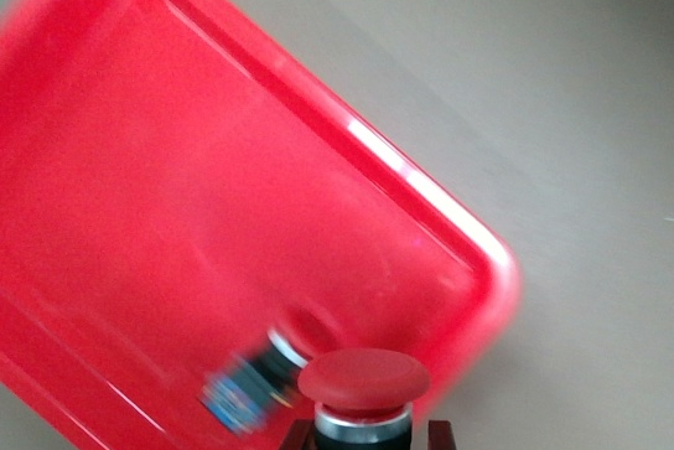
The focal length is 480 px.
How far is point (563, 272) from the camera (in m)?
0.294
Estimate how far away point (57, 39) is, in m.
0.293
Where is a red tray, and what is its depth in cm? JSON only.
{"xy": [196, 198], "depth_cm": 30.5}
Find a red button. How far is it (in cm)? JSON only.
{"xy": [353, 381], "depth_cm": 13.8}
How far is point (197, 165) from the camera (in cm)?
30.3
